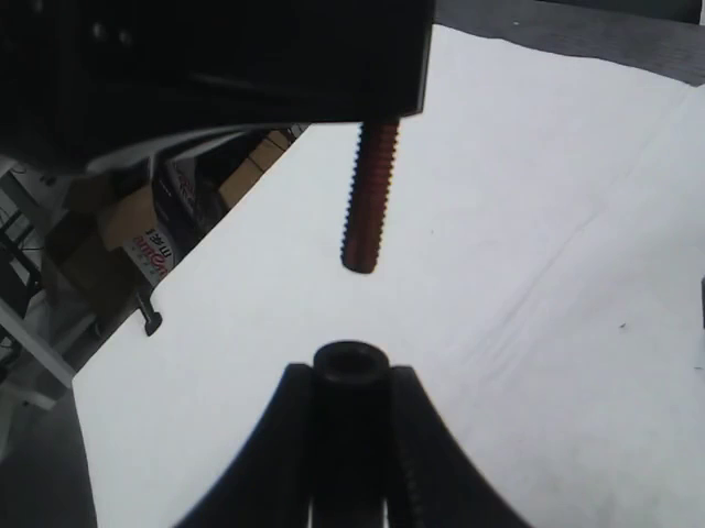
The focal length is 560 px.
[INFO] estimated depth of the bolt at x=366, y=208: 11.7 cm.
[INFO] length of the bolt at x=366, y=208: 3.2 cm.
